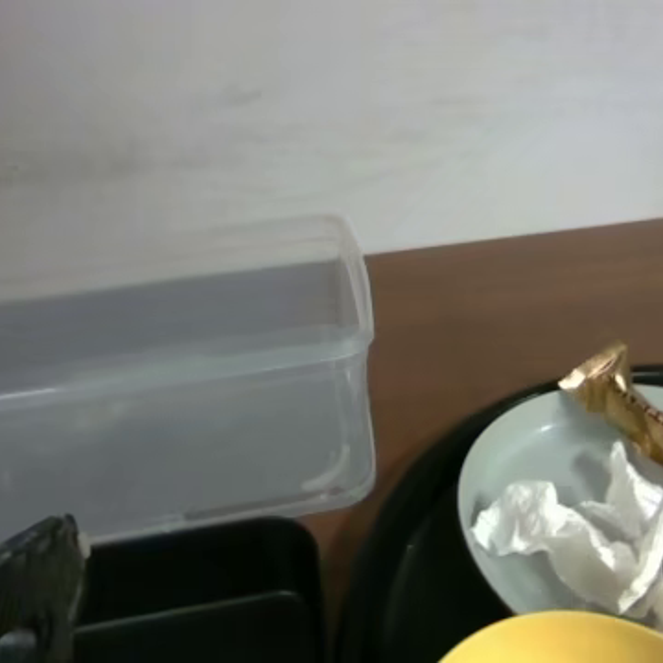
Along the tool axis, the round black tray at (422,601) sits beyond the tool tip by 4.7 in.
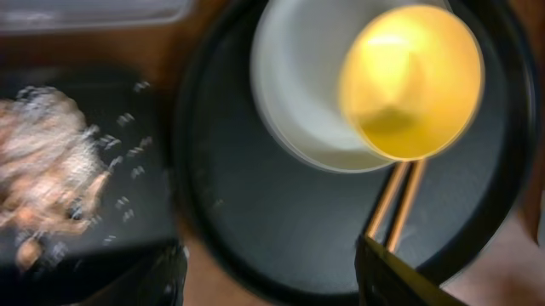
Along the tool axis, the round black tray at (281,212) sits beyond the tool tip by 6.0 in.
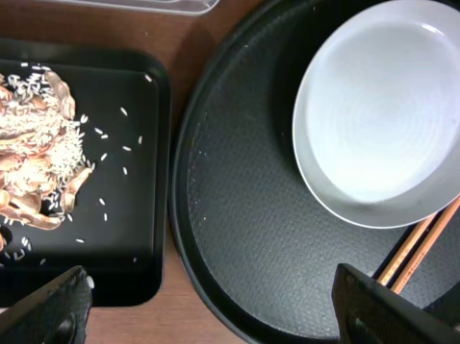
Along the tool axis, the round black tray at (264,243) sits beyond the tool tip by 6.2 in.
